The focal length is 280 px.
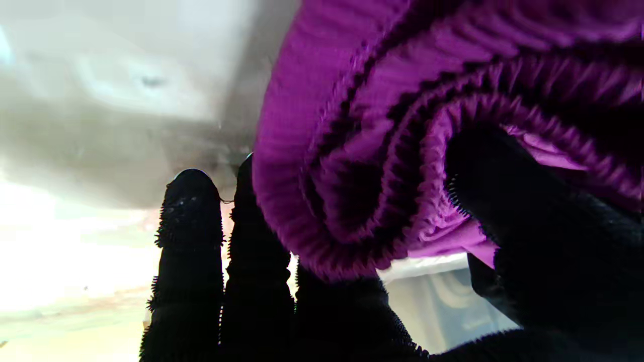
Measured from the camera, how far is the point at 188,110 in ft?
0.239

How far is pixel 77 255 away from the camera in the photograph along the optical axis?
146 mm

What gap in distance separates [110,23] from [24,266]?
16.8 centimetres

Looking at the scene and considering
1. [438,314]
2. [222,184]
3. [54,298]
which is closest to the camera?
[222,184]

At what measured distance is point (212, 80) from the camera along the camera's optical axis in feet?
0.215

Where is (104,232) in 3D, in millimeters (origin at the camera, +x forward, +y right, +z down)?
(127, -99, 22)

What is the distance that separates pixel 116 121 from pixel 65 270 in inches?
5.87

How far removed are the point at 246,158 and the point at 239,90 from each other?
1.20 inches

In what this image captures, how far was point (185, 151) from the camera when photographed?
0.285 feet

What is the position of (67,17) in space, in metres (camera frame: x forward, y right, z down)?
(0.048, -0.044, -0.030)

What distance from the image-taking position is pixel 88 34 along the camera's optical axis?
0.167ft

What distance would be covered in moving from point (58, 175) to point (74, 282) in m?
0.150

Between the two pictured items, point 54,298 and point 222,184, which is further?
point 54,298

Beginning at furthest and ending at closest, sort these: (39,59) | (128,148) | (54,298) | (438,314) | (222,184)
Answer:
1. (438,314)
2. (54,298)
3. (222,184)
4. (128,148)
5. (39,59)

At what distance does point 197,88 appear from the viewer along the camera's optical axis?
67 mm

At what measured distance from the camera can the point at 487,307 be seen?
671mm

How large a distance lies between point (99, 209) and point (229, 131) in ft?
0.230

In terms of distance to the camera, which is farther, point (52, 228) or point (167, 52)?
point (52, 228)

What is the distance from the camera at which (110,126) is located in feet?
0.237

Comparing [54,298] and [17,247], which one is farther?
[54,298]

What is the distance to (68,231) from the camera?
0.119m

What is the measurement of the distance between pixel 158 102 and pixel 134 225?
0.085 metres

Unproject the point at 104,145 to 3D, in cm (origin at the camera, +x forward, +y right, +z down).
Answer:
(7.8, -6.1, -1.1)
